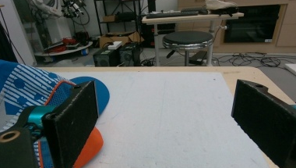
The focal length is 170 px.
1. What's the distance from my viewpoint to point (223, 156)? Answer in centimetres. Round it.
19
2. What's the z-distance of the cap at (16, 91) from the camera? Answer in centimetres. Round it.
18
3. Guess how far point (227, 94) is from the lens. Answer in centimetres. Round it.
31
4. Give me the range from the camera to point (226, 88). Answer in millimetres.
327
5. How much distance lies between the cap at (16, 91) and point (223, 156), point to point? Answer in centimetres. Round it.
24
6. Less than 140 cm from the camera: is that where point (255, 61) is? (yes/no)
No.
